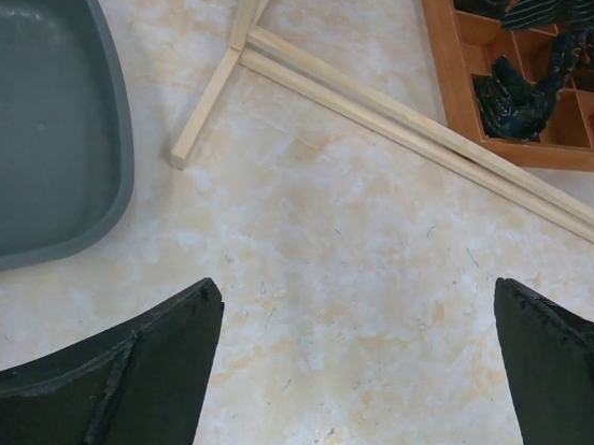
Input: Is the spot at (x=223, y=94) in excess of 8 inches from the lens? Return JSON.
Output: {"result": true}
Input: Quick check: how far is the spot at (x=107, y=119) from the spot at (x=62, y=238), in inches? Return JSON.
Output: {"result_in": 3.9}
Input: Is the spot at (x=279, y=431) more remote from the camera than the spot at (x=461, y=31)? Return JSON.
Output: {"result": false}
Input: how far behind the spot at (x=94, y=403), depth-wise, is the spot at (x=62, y=238), in inches? Return JSON.
Output: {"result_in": 11.4}
Input: Please report the distance between the lens and the spot at (x=107, y=119). [inches] Return JSON.
Output: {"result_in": 15.6}
Input: The spot at (x=254, y=137) is how far from the camera, in inches? Return JSON.
Output: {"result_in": 17.8}
Input: How far is it from the spot at (x=254, y=137) over to the spot at (x=461, y=31), in inches? Return JSON.
Output: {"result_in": 12.1}
